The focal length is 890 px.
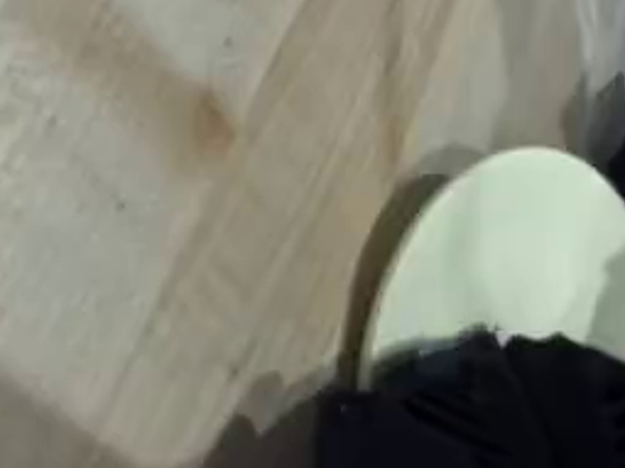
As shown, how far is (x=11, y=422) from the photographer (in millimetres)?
118

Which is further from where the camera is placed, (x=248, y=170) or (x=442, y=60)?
(x=442, y=60)

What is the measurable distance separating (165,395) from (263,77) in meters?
0.061

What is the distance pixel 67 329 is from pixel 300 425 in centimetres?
6.2

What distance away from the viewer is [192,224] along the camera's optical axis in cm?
14.8

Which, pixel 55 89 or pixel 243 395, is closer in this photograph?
pixel 55 89

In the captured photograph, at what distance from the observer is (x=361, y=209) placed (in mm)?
185

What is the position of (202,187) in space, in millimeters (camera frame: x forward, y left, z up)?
(150, 19, 8)

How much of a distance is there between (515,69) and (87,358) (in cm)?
17.0

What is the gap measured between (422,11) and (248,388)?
10.4 centimetres

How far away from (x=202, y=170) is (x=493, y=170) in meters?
0.082

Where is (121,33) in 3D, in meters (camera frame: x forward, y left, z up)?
(0.137, 0.029, 0.030)

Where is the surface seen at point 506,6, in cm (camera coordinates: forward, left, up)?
(25.2, -5.3, 6.3)

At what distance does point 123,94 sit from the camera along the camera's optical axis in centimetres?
13.7

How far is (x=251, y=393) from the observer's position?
0.521ft

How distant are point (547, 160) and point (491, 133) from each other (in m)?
0.037

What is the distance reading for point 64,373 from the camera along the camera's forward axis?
0.126 meters

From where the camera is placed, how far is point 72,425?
126mm

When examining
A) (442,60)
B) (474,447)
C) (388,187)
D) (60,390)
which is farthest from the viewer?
(442,60)

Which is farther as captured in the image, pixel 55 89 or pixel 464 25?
pixel 464 25

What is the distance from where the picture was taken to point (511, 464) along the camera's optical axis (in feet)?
0.491

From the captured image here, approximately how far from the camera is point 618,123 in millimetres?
333

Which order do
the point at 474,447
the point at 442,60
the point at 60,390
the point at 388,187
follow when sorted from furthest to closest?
the point at 442,60, the point at 388,187, the point at 474,447, the point at 60,390
